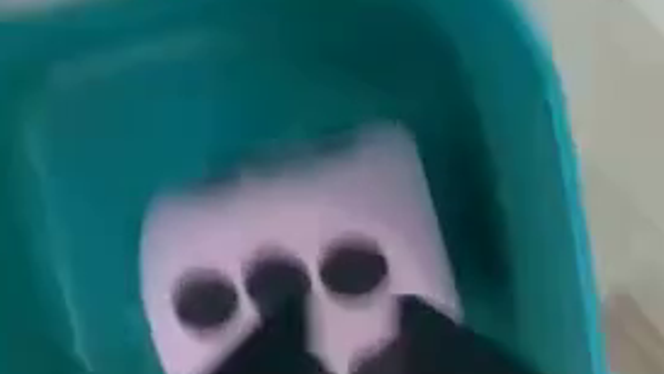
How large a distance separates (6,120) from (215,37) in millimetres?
74

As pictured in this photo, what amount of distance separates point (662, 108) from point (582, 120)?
25 mm

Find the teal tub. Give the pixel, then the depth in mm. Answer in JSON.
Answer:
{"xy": [137, 188], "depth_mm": 261}

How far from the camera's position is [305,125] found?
254mm

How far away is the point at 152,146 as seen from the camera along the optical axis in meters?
0.259

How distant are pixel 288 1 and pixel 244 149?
0.049m

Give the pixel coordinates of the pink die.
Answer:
(332, 321)

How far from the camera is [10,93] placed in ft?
0.819

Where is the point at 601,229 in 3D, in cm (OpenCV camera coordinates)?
(9.0, 1.4, 27.0)

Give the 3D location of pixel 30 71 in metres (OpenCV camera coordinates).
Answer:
(-0.097, -0.037, 0.248)

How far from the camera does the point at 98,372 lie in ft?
0.895

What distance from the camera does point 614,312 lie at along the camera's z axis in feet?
0.908

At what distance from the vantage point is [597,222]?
0.270m

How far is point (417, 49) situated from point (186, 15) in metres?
0.072

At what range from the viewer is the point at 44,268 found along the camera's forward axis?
0.265 m

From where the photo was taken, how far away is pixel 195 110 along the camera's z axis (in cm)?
25.6
